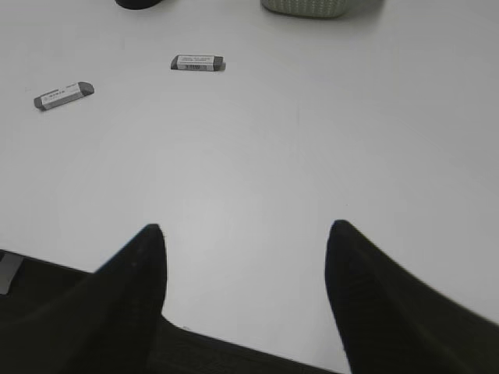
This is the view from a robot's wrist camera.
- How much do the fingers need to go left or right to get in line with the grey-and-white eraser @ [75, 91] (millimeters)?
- left: 190 mm
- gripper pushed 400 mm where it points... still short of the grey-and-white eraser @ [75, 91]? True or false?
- false
